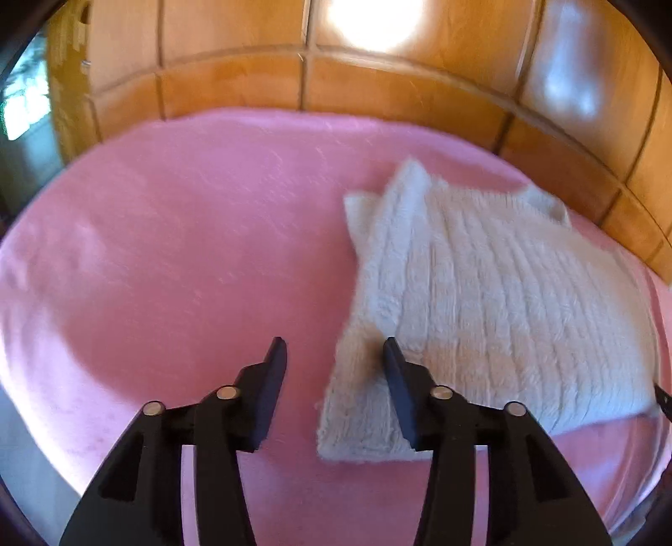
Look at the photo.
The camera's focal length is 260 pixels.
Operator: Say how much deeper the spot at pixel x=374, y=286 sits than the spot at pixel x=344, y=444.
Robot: 4.6cm
